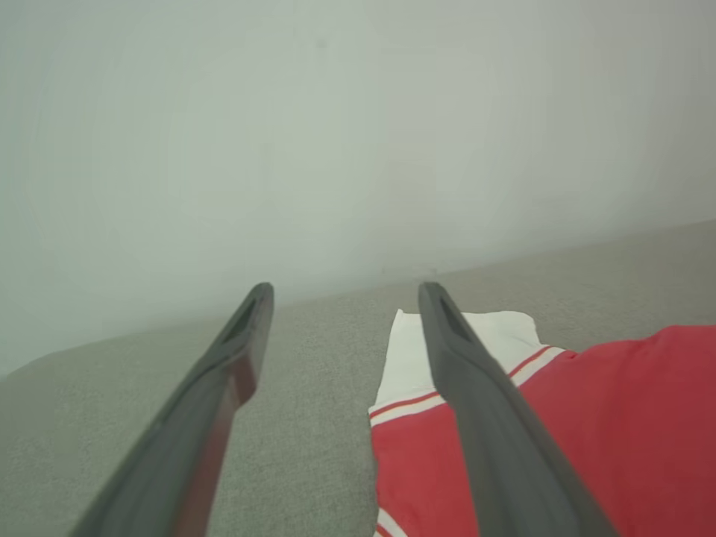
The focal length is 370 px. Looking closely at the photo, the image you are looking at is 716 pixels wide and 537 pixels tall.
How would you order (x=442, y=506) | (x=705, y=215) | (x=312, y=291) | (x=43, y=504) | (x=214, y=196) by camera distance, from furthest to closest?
(x=705, y=215) → (x=312, y=291) → (x=214, y=196) → (x=43, y=504) → (x=442, y=506)

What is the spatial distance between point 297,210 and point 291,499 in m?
0.362

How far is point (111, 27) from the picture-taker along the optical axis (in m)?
0.355

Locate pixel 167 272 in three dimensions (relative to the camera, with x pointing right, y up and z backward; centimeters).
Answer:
(-27.0, -0.6, -50.0)

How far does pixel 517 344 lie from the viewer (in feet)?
1.025

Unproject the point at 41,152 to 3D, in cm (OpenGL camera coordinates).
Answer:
(-37.1, 13.6, -39.3)

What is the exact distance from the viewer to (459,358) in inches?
3.20

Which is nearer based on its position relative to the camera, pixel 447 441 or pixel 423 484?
pixel 423 484

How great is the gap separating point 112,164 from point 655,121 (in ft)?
2.611

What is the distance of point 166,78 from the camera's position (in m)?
0.391

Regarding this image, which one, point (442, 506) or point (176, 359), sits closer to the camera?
point (442, 506)

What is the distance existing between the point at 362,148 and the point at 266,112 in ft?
0.430

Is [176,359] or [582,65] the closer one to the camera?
[176,359]

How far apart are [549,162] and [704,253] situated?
22.7 centimetres

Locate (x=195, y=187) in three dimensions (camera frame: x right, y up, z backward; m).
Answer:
(-0.210, 0.104, -0.455)

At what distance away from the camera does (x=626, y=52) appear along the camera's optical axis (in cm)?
50.9

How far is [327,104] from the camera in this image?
447 millimetres

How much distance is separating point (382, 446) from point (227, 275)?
36.7 centimetres

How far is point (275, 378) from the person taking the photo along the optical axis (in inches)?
11.99

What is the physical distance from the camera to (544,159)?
1.834 ft

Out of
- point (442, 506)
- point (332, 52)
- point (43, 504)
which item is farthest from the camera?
point (332, 52)

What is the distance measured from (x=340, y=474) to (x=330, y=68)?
16.55 inches

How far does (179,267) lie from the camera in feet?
1.643
